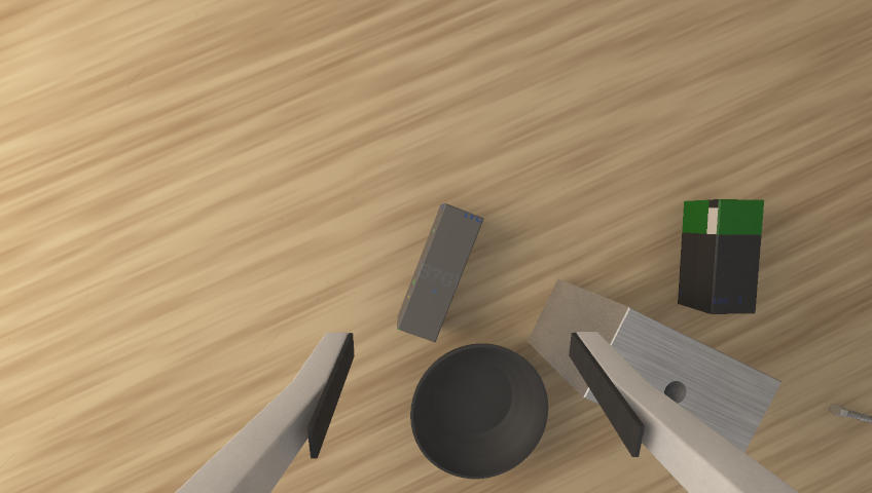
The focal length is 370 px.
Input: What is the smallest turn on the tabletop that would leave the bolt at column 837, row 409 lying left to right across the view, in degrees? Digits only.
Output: 17
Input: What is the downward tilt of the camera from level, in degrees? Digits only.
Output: 83
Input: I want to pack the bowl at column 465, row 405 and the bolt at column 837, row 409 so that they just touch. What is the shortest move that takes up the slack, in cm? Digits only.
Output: 22.3
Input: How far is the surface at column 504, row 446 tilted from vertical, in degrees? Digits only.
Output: 43
